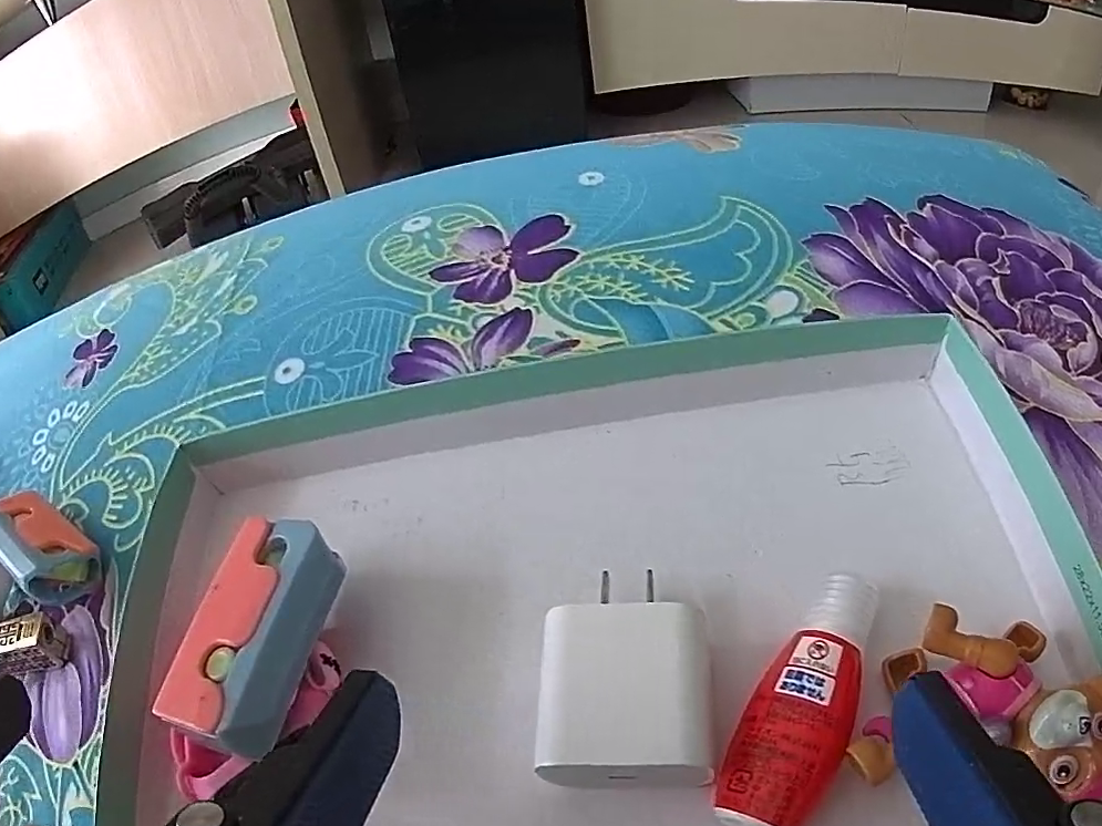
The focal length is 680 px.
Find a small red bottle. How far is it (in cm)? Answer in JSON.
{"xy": [788, 745], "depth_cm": 15.0}
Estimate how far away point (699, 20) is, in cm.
102.0
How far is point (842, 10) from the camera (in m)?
1.03
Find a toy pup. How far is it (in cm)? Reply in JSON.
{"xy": [1083, 735], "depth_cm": 12.8}
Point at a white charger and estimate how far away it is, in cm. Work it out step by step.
Location: (621, 670)
Edge pixels: (541, 680), (709, 678)
Size in pixels = √((709 − 541)² + (680 − 678)²) = 168 px
True size ≈ 4.0 cm
Depth = focal length × true size / size in pixels = 680 × 4.0 / 168 = 16.2 cm
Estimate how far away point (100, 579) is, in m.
0.22
